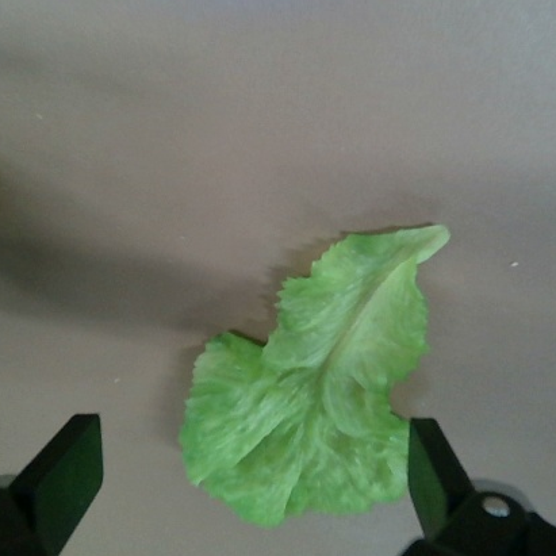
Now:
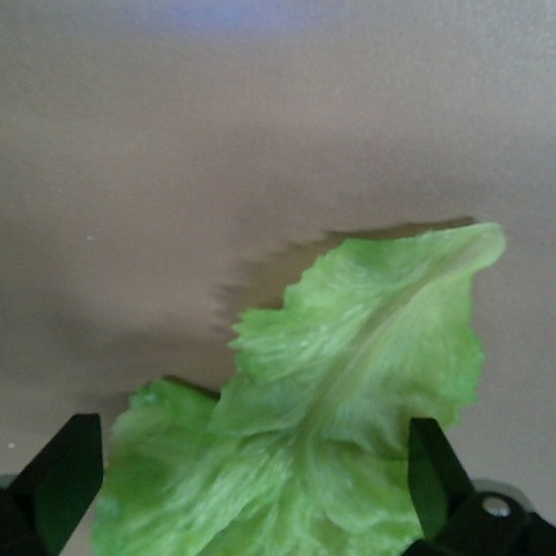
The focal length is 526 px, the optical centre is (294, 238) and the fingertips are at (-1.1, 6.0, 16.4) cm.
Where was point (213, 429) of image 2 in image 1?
[262, 363]
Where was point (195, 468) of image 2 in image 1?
[249, 390]
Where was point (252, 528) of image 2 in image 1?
[286, 441]
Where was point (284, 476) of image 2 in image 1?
[308, 403]
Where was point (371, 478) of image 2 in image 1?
[367, 405]
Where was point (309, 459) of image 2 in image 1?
[325, 390]
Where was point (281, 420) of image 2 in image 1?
[307, 360]
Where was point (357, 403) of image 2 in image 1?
[358, 348]
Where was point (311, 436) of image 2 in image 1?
[327, 374]
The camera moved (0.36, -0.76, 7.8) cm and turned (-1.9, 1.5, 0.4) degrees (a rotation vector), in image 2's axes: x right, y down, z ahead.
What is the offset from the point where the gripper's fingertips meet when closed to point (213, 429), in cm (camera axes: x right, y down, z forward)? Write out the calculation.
In image 1: (262, 363)
Lens distortion: small
With the camera's turn undone = (262, 363) rotated by (1.9, -1.5, -0.4) degrees = (249, 345)
Parallax in y = 345 − 429 = -84 px
Pixels from centre = 345 − 238 = 107 px
Depth = (focal length × move down − pixels from centre × move ahead) ÷ parallax = (526 × (-0.76) − 107 × 7.8) ÷ (-84) = (-399.76 − 834.6) ÷ (-84) = -1234.36 ÷ (-84) = 14.7 cm
Right of the camera = (x − centre x) × depth ÷ focal length = (213 − 294) × 14.7 ÷ 526 = -2.3 cm
Down from the camera = (y − centre y) × depth ÷ focal length = (429 − 238) × 14.7 ÷ 526 = 5.3 cm
Offset = (right, down, depth) − fingertips = (-2.3, 5.3, 14.7) − (-1.1, 6.0, 16.4) = (-1.2, -0.7, -1.7) cm
If I closed now, would that point be between the fingertips? yes
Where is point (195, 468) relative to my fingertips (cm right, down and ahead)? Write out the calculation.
In image 1: (249, 390)
Lens distortion: small
With the camera's turn undone = (249, 390) rotated by (1.9, -1.5, -0.4) degrees = (237, 372)
Parallax in y = 372 − 468 = -96 px
Pixels from centre = 372 − 238 = 134 px
Depth = (focal length × move down − pixels from centre × move ahead) ÷ parallax = (526 × (-0.76) − 134 × 7.8) ÷ (-96) = (-399.76 − 1045.2) ÷ (-96) = -1444.96 ÷ (-96) = 15.1 cm
Right of the camera = (x − centre x) × depth ÷ focal length = (195 − 294) × 15.1 ÷ 526 = -2.8 cm
Down from the camera = (y − centre y) × depth ÷ focal length = (468 − 238) × 15.1 ÷ 526 = 6.6 cm
Offset = (right, down, depth) − fingertips = (-2.8, 6.6, 15.1) − (-1.1, 6.0, 16.4) = (-1.7, 0.6, -1.3) cm
If I closed now, would that point be between the fingertips? yes
